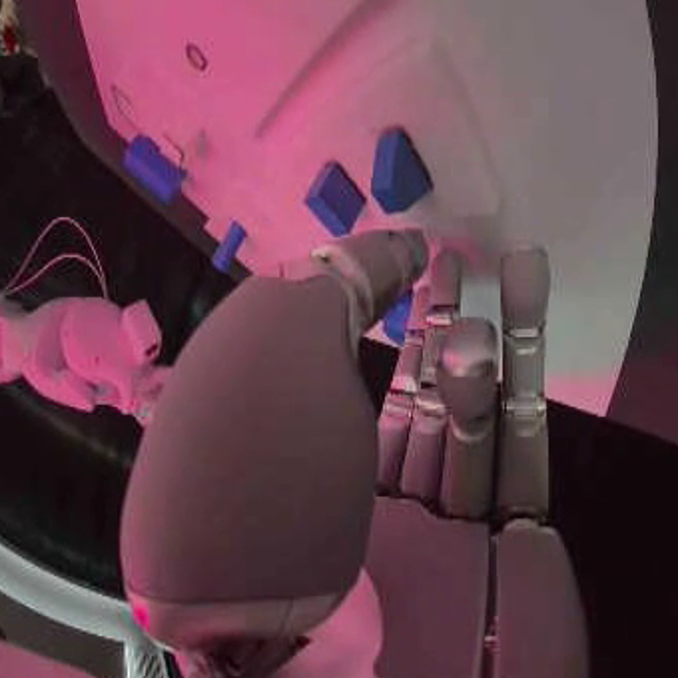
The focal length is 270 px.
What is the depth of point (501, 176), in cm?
7.2
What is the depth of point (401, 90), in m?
0.065
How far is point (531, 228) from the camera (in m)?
0.079
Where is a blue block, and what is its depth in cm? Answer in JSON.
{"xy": [399, 178], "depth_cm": 7.5}
